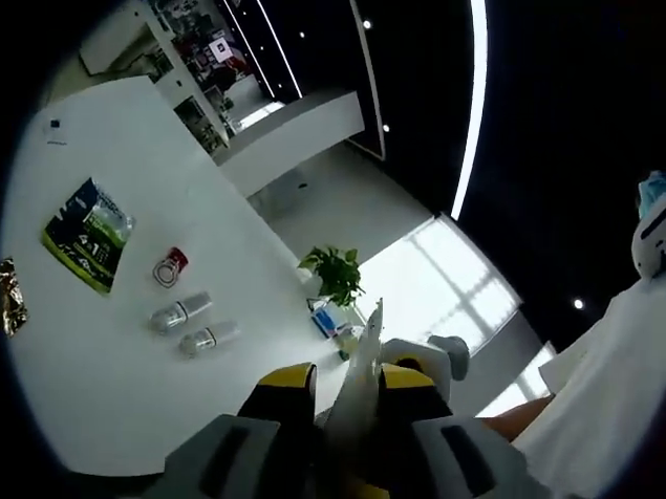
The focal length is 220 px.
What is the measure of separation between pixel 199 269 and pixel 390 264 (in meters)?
2.554

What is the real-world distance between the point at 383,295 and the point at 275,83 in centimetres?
579.3

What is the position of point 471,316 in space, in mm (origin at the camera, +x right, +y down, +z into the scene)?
(1634, 768, 2162)

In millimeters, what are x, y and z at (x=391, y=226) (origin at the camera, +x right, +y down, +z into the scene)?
(787, -308, 2901)

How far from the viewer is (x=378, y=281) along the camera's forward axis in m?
2.662

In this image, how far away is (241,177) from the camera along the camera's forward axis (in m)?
2.631

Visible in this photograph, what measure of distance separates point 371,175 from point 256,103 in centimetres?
419.4

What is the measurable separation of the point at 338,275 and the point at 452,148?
7.240 ft

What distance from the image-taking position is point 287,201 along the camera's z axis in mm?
3436

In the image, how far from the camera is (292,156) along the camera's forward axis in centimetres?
277.7

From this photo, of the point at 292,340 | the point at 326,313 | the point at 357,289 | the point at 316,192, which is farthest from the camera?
the point at 316,192

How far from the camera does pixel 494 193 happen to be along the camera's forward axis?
1963mm

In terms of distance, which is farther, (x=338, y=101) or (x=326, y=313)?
(x=338, y=101)

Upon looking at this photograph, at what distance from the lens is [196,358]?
22.3 centimetres

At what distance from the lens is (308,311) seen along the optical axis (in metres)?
0.999

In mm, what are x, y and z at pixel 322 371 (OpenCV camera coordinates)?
(-36, 375, 609)

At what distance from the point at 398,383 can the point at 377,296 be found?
8.531ft

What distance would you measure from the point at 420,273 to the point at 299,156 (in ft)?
7.230

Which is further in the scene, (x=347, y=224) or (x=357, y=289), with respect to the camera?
(x=347, y=224)

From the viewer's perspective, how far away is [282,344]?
0.507m

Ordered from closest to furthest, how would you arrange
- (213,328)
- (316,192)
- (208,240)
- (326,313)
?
(213,328)
(208,240)
(326,313)
(316,192)

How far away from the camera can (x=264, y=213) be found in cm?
341.9

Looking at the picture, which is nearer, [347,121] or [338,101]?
[338,101]
